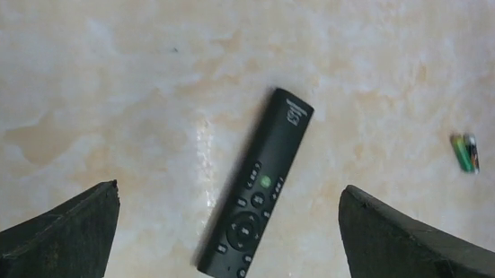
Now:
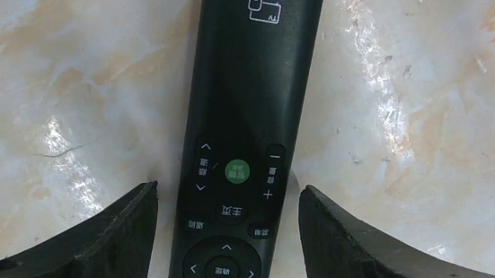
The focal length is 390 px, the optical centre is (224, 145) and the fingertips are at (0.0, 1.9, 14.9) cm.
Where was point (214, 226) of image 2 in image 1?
[248, 206]
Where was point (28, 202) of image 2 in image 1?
[152, 171]
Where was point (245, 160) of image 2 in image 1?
[269, 177]
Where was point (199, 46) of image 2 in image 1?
[264, 123]
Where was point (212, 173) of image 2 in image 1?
[256, 179]
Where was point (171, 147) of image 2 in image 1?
[232, 166]
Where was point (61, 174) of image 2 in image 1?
[178, 162]
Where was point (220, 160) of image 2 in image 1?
[260, 174]
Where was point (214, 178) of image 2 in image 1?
[255, 182]
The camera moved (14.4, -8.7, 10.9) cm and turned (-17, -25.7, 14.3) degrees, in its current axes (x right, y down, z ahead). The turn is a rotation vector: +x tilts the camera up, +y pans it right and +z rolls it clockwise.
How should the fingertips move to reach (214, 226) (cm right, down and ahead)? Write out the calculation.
Same point in image 1: (248, 206)
Lens distortion: small
With the camera's turn undone = (248, 206) rotated by (17, 25.7, -14.3) degrees = (443, 55)
Disparity in x = 443 - 214 = 229 px
Pixels from centre = 443 - 224 = 219 px
Depth = (focal length · move right - pixels from centre · move ahead) / disparity = (390 · 14.4 - 219 · 10.9) / 229 = (5616 - 2387.1) / 229 = 3228.9 / 229 = 14.1 cm
Right of the camera = (x - centre x) · depth / focal length = (214 - 224) · 14.1 / 390 = -0.4 cm
Down from the camera = (y - centre y) · depth / focal length = (226 - 145) · 14.1 / 390 = 2.9 cm
Offset = (right, down, depth) - fingertips = (-0.4, 2.9, 14.1) - (0.0, 1.9, 14.9) = (-0.4, 1.0, -0.8) cm
Is that point where the fingertips would close? yes
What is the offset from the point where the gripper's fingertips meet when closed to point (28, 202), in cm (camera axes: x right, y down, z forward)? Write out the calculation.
Same point in image 1: (152, 171)
Lens distortion: small
With the camera's turn undone = (152, 171) rotated by (17, 25.7, -14.3) degrees = (324, 47)
Disparity in x = 324 - 28 = 296 px
Pixels from centre = 324 - 224 = 100 px
Depth = (focal length · move right - pixels from centre · move ahead) / disparity = (390 · 14.4 - 100 · 10.9) / 296 = (5616 - 1090) / 296 = 4526 / 296 = 15.3 cm
Right of the camera = (x - centre x) · depth / focal length = (28 - 224) · 15.3 / 390 = -7.7 cm
Down from the camera = (y - centre y) · depth / focal length = (202 - 145) · 15.3 / 390 = 2.2 cm
Offset = (right, down, depth) - fingertips = (-7.7, 2.2, 15.3) - (0.0, 1.9, 14.9) = (-7.7, 0.3, 0.4) cm
Is that point where the fingertips would close? no
